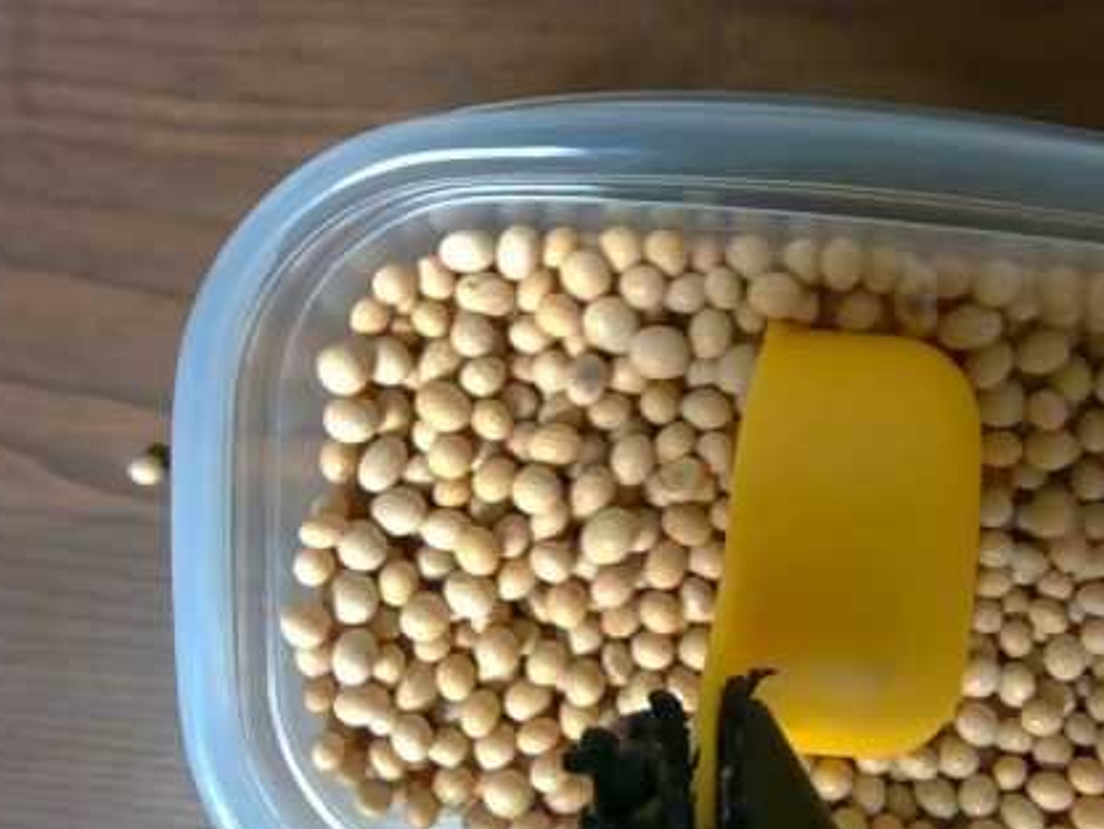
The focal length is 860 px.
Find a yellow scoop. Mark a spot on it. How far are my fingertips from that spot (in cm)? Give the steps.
Where the fingertips would meet: pixel (673, 785), depth ≈ 9.5 cm
Yellow scoop: pixel (851, 557), depth ≈ 11.0 cm
Ahead = object depth − fingertip depth = 11.0 − 9.5 = 1.5 cm
Right of the fingertips ≈ 2.3 cm
Down from the fingertips ≈ -2.4 cm
Distance = √(ahead² + right² + down²) = √(1.5² + 2.3² + (-2.4)²) = 3.6 cm
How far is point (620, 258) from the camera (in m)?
0.120
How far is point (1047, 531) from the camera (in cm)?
12.6
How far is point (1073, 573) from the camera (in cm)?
12.8
